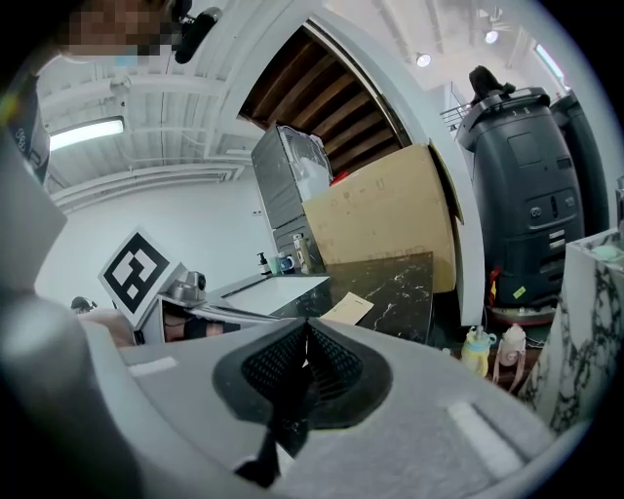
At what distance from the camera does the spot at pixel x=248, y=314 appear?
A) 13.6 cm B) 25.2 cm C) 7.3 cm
A) 13.6 cm
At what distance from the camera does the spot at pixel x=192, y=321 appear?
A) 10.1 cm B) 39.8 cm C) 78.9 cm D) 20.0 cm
A) 10.1 cm
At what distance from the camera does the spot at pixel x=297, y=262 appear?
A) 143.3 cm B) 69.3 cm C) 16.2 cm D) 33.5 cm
B) 69.3 cm
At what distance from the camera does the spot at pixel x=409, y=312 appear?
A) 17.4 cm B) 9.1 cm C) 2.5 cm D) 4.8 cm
A) 17.4 cm
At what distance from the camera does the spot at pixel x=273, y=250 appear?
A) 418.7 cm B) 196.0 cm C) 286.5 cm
C) 286.5 cm
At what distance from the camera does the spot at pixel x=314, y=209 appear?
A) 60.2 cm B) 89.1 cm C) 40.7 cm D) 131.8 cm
A) 60.2 cm
